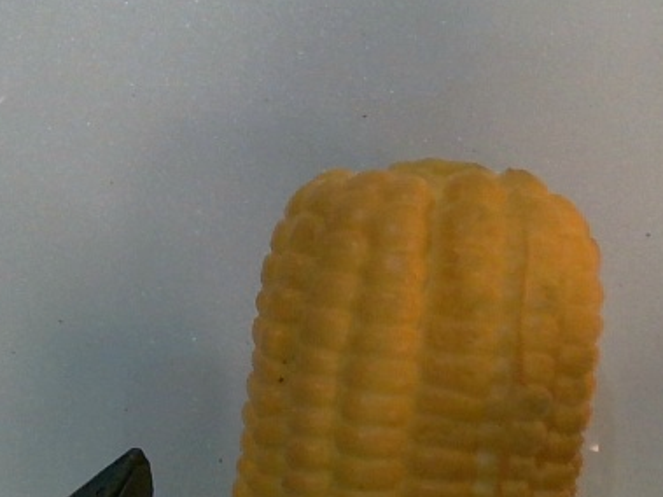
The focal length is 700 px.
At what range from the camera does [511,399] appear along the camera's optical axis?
0.272 ft

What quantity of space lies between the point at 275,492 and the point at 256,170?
7.0 centimetres

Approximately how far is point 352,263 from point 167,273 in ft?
0.201

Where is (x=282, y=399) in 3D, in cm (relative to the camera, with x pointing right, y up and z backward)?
(-0.6, -2.0, -9.1)

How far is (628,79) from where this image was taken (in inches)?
5.33

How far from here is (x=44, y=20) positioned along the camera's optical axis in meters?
0.148

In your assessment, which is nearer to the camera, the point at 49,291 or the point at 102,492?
the point at 102,492

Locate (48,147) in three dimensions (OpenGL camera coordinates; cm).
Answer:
(-5.6, 2.0, -14.5)

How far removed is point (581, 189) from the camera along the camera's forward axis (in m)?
0.133

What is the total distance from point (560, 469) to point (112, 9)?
122 mm

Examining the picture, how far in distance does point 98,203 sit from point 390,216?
0.075m

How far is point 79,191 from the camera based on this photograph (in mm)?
144

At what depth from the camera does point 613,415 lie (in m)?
0.128

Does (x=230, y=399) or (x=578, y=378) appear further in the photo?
(x=230, y=399)

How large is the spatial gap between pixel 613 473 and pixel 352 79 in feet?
0.301

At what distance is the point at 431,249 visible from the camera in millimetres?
88

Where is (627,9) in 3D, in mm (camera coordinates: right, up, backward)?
(58, 47, -137)

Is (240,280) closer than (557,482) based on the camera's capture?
No

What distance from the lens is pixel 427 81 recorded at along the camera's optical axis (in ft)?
0.455

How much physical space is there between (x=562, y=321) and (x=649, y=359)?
53 millimetres

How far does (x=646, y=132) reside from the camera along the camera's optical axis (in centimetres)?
13.4
